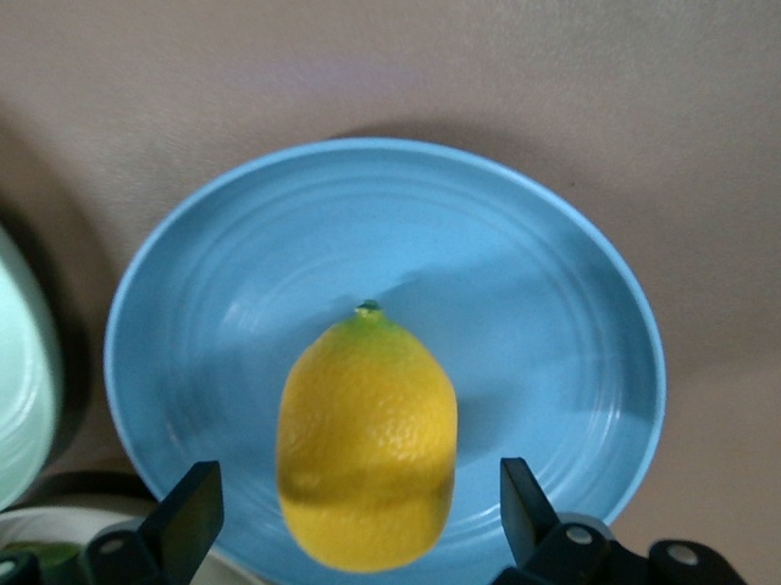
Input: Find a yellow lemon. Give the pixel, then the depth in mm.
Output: (x=366, y=441), 134 mm
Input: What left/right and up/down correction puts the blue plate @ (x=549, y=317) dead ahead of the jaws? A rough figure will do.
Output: 64 mm to the right, 52 mm up.
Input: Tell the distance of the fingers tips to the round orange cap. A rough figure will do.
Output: I can't spot any round orange cap.
